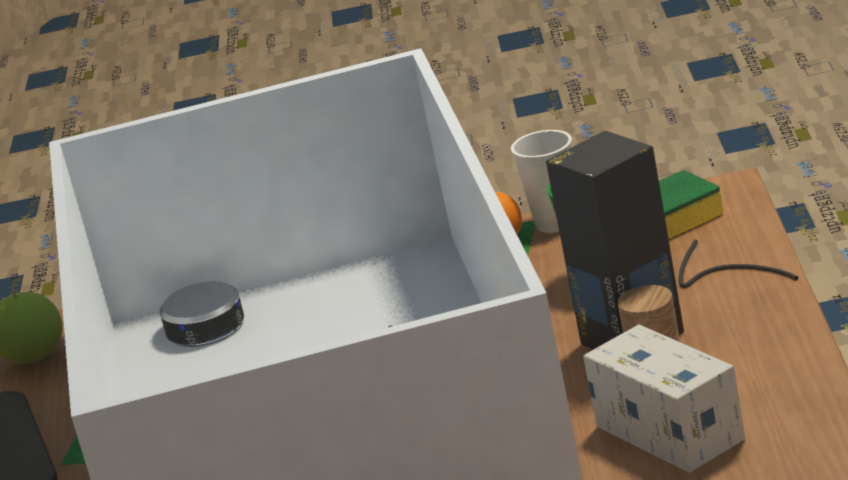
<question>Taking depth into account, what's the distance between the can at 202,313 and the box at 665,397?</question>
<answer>About 0.59 m</answer>
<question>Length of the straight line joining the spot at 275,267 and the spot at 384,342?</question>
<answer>About 0.62 m</answer>
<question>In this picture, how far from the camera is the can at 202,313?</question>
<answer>About 2.43 m</answer>
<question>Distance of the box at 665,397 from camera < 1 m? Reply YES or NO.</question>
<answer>NO</answer>
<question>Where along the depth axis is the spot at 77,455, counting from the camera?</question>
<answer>About 2.30 m</answer>
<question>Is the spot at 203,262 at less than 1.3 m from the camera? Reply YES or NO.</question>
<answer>NO</answer>
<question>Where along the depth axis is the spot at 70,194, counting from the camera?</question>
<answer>About 2.39 m</answer>
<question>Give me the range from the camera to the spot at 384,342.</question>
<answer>About 1.93 m</answer>
